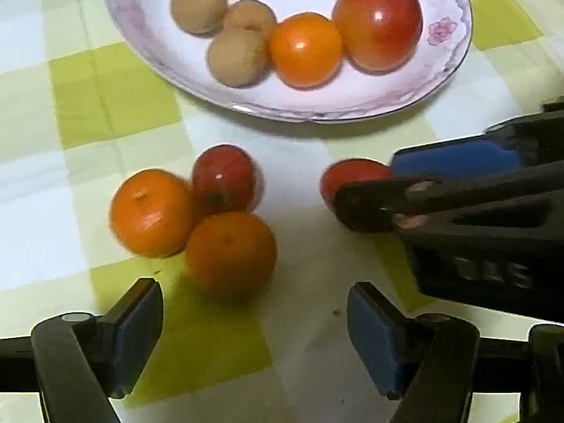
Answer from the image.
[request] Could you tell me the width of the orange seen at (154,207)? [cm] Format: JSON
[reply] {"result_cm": 3.1}
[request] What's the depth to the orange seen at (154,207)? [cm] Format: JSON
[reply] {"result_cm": 18.6}
